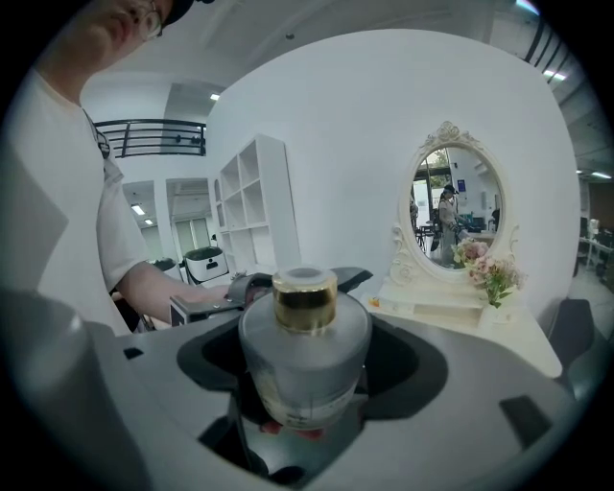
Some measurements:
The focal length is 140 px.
- How far is the surface at (352, 222) from me, looking through this camera?
- About 2.6 ft
- The surface at (224, 196) is how far from the camera?
- About 4.2 ft
- Who's closer to the camera, the surface at (212, 192) or the surface at (192, 219)?
- The surface at (212, 192)
- Measured from the camera, is the surface at (220, 247) farther than the surface at (380, 138)?
- Yes
- Tell me the distance from the camera to the surface at (219, 158).
- About 5.9 ft
- Judging from the image, how far is the surface at (220, 247) from the surface at (192, 219)?
- About 11.5 ft
- How much distance lies between the surface at (380, 138) and the surface at (219, 158), point to point?
- About 7.2 ft
